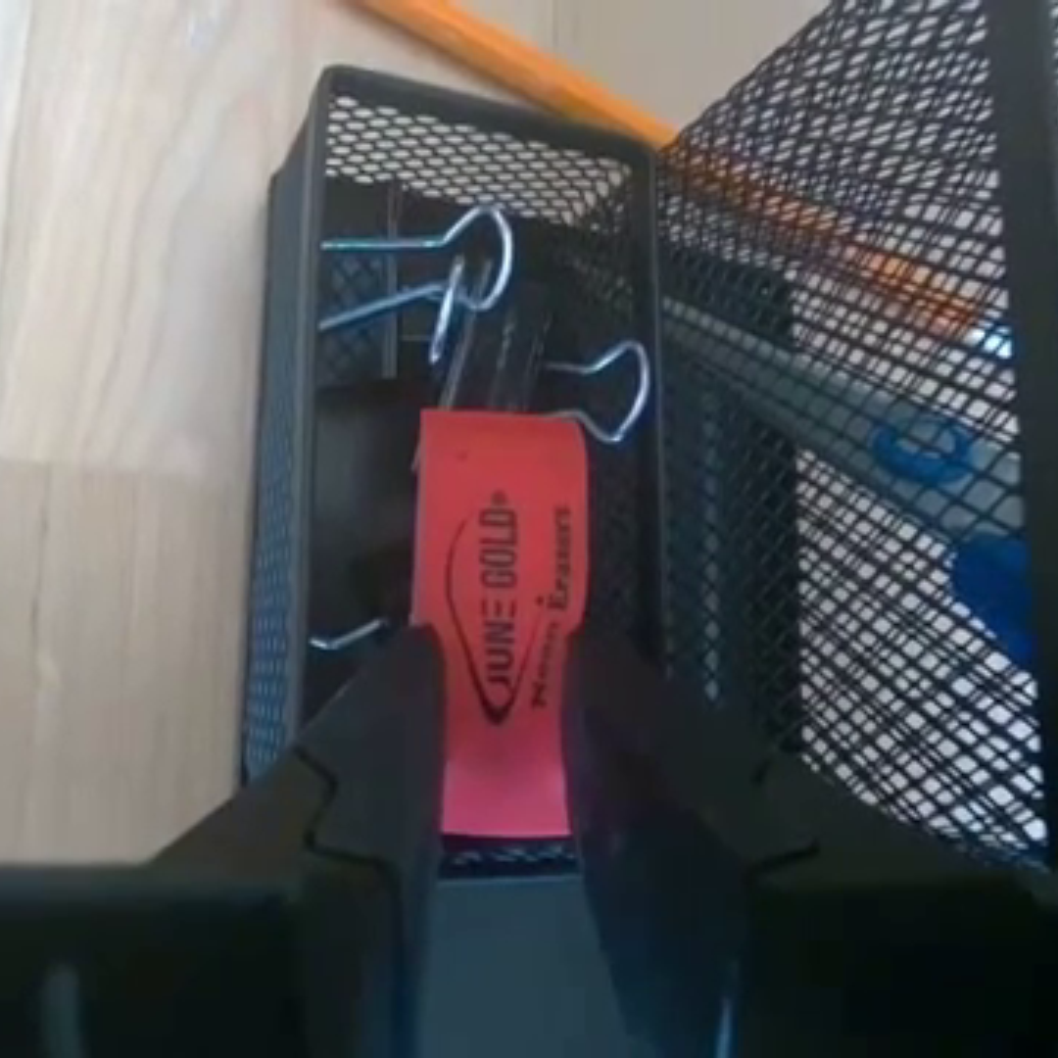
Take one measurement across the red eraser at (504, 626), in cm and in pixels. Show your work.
Physical size ≈ 1.9 cm
Endpoints: (412, 623), (577, 629)
Apparent size = √((577 - 412)² + (629 - 623)²) = 165 px
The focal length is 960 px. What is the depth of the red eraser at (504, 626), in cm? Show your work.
Depth = focal length · physical size / apparent size = 960 · 1.9 / 165 = 11.1 cm
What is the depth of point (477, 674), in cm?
10.6
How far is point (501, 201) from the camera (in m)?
0.147
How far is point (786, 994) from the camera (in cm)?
5.7
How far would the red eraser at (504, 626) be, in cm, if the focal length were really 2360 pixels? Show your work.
Depth = focal length · physical size / apparent size = 2360 · 1.9 / 165 = 27.2 cm
